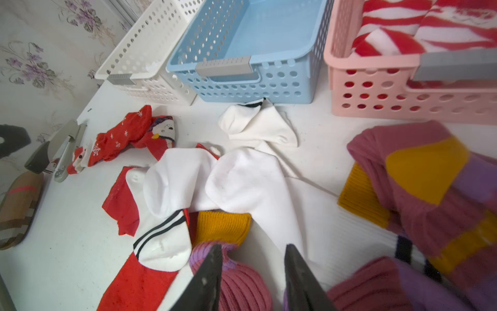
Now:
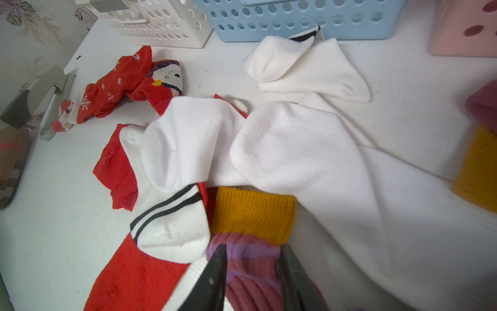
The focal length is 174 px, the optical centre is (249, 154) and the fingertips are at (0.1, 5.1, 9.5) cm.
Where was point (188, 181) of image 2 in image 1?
[175, 208]
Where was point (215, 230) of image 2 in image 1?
[196, 242]
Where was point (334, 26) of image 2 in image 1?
[274, 96]
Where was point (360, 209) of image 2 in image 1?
[286, 220]
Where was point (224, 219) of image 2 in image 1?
[202, 234]
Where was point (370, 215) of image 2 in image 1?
[292, 224]
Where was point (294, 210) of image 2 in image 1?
[248, 224]
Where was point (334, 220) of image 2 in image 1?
[272, 229]
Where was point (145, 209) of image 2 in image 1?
[145, 232]
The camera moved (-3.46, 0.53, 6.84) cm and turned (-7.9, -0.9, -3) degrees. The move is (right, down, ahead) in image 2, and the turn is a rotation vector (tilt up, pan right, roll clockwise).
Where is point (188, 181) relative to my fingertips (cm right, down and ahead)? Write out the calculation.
Match in image 1: (175, 208)
Lens distortion: small, but non-square pixels can throw off triangulation
Estimated depth ≈ 13.3 cm
Right of the camera ≈ -4.7 cm
Down from the camera ≈ 1.9 cm
Offset = (right, down, depth) - fingertips = (-4.7, 1.9, 13.3) - (0.1, 5.1, 9.5) = (-4.8, -3.2, 3.8) cm
Between the fingers? no
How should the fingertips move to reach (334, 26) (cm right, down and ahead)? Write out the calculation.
Match in image 1: (274, 96)
Lens distortion: small
Corrected for the turn = (274, 96) rotated by (7.9, 0.9, 3) degrees = (282, 69)
Disparity in x = 282 - 334 = -52 px
Pixels from centre = 282 - 249 = 33 px
Depth = (focal length × move right - pixels from centre × move ahead) / disparity = (174 × (-3.46) - 33 × 6.84) / (-52) = (-602.04 - 225.72) / (-52) = -827.76 / (-52) = 15.9 cm
Right of the camera ≈ 7.7 cm
Down from the camera ≈ -10.9 cm
Offset = (right, down, depth) - fingertips = (7.7, -10.9, 15.9) - (0.1, 5.1, 9.5) = (7.6, -16.0, 6.4) cm
Between the fingers? no
